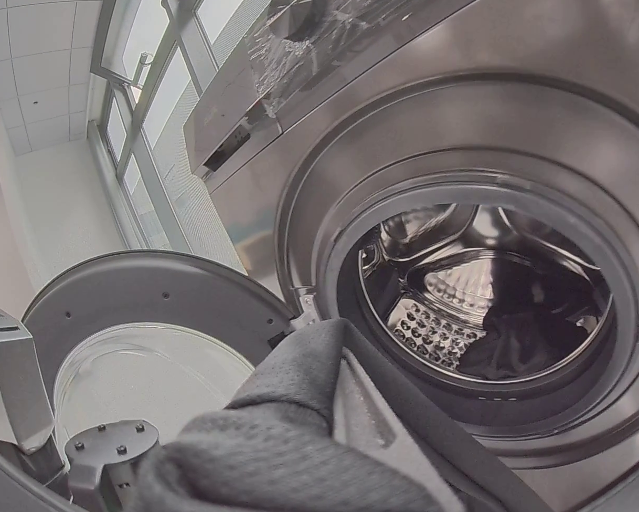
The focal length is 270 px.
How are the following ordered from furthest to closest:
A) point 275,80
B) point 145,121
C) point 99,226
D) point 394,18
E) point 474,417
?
1. point 99,226
2. point 145,121
3. point 474,417
4. point 275,80
5. point 394,18

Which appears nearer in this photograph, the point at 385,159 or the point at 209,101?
the point at 385,159

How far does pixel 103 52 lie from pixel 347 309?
3156mm

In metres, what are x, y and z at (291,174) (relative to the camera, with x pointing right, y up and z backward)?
(-0.028, 0.082, -0.264)

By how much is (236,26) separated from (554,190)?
1.557 m

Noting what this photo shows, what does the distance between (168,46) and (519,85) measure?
2.151 metres

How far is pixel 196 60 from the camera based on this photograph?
1168 millimetres

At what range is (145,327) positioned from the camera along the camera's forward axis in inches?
11.26

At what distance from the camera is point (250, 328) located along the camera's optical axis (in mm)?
326

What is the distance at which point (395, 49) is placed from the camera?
0.144 metres

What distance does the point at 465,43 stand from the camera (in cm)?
12.0

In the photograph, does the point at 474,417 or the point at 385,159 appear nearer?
the point at 385,159

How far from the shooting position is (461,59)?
0.127 m

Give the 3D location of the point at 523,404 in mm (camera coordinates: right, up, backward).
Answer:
(241, -190, -269)

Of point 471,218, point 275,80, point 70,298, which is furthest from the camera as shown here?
point 471,218

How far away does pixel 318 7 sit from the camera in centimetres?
14.9

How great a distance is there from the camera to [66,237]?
262.3 centimetres

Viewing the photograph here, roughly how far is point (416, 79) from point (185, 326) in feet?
1.100

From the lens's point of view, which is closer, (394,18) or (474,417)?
(394,18)

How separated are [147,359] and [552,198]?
1.322ft

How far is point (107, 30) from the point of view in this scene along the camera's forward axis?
1.452 metres

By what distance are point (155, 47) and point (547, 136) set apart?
96.44 inches

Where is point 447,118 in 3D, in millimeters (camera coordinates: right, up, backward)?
(88, 89, -158)
